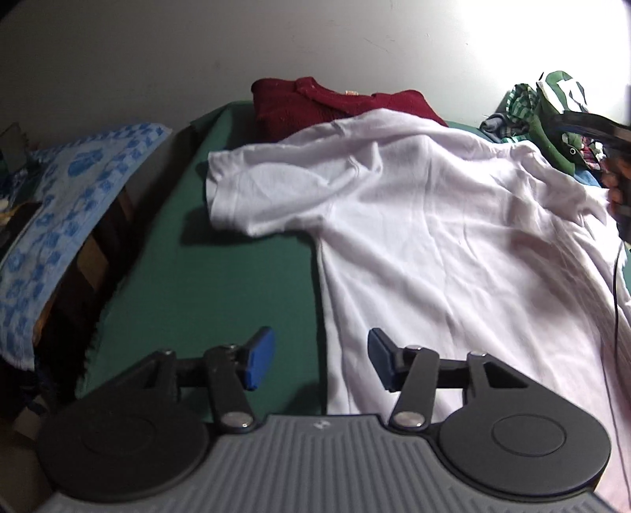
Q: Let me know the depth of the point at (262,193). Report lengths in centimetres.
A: about 25.2 centimetres
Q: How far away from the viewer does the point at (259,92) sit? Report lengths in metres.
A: about 0.400 metres
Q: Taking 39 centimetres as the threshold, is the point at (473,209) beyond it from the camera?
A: no
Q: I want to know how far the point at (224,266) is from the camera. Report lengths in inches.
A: about 9.2 inches
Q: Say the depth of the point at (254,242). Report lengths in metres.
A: about 0.255 metres
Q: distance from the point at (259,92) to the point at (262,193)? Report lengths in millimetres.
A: about 259 millimetres
